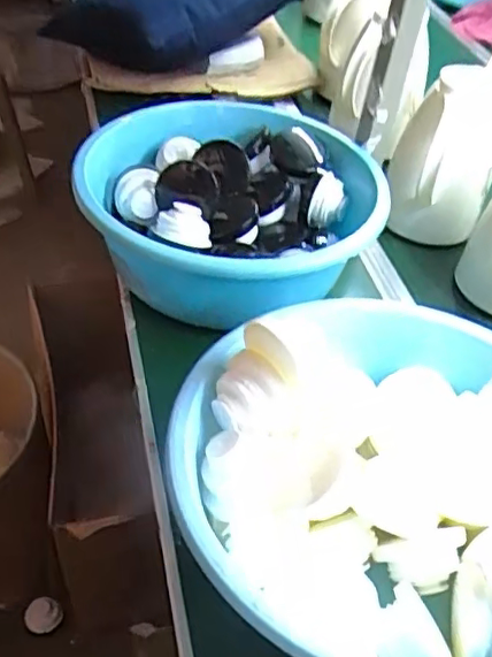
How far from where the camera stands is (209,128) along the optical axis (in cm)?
82.1

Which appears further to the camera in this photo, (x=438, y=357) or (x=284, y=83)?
(x=284, y=83)

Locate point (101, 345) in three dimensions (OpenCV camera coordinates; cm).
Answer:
(-30.4, 3.8, 138.5)

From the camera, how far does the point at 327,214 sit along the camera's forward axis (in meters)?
0.818

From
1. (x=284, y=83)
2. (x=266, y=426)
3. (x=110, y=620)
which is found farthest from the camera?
(x=110, y=620)

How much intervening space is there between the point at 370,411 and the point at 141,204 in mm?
361

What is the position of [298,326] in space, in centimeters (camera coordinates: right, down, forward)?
(4.8, -0.1, 60.7)

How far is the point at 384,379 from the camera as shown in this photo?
0.643 meters

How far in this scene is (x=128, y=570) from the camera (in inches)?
47.44

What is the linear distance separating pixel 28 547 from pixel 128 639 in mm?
265

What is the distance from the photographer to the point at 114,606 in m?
1.209

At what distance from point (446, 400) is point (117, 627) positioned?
0.894 meters

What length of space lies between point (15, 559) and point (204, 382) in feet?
2.689

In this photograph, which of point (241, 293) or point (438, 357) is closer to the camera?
point (438, 357)

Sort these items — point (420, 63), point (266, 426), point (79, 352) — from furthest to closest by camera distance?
1. point (79, 352)
2. point (420, 63)
3. point (266, 426)

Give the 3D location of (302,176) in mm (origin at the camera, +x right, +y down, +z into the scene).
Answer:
(68, -179, 812)

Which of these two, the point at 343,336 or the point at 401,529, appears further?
the point at 343,336

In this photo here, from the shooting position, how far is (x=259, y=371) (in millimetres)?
556

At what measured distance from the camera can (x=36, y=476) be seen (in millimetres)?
1116

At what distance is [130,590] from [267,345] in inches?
33.37

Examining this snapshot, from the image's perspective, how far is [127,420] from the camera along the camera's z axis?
142.7 centimetres

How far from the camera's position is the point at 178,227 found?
2.420 ft

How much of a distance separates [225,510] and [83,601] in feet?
2.685
